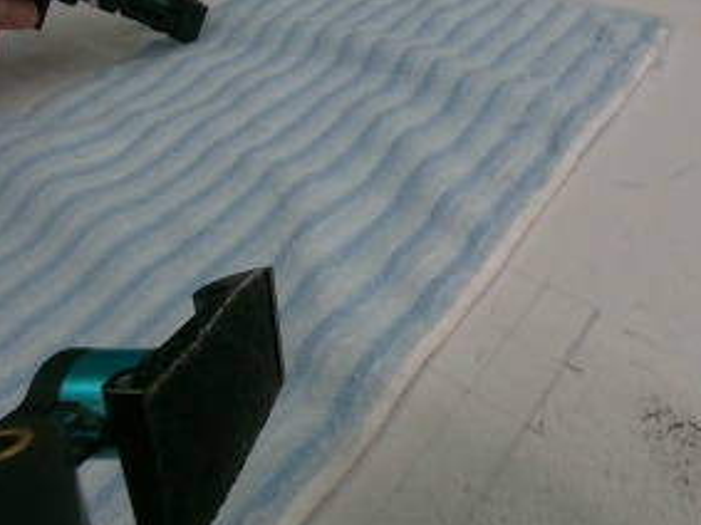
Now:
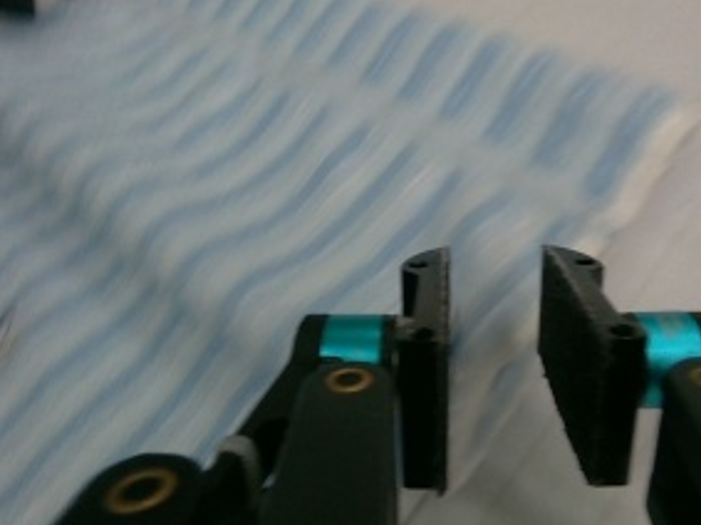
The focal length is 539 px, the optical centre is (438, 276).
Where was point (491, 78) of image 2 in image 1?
[322, 230]
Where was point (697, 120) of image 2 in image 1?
[494, 279]
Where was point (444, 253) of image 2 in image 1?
on the gripper
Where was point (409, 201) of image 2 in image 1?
hidden
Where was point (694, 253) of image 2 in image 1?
[475, 411]
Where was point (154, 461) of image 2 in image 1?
on the gripper
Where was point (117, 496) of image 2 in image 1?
on the gripper
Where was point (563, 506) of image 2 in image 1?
out of view
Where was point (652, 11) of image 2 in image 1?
[470, 173]
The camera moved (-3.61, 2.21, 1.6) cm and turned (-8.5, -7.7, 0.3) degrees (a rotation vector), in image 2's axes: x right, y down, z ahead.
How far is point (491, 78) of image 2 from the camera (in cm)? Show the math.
Match in image 1: (322, 230)
Lens distortion: small
Without the rotation = (322, 230) rotated by (8.5, 7.7, -0.3) degrees = (394, 150)
Parallax in x = 394 − 491 = -97 px
Pixels from centre = 394 − 438 = -44 px
Depth = (focal length × move right − pixels from centre × move ahead) ÷ parallax = (539 × (-3.61) − (-44) × 1.6) ÷ (-97) = (-1945.79 − (-70.4)) ÷ (-97) = -1875.39 ÷ (-97) = 19.3 cm
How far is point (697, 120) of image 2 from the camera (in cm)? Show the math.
Match in image 1: (494, 279)
Lens distortion: small
Without the rotation = (494, 279) rotated by (8.5, 7.7, -0.3) degrees = (570, 197)
Parallax in x = 570 − 697 = -127 px
Pixels from centre = 570 − 438 = 132 px
Depth = (focal length × move right − pixels from centre × move ahead) ÷ parallax = (539 × (-3.61) − 132 × 1.6) ÷ (-127) = (-1945.79 − 211.2) ÷ (-127) = -2156.99 ÷ (-127) = 17.0 cm
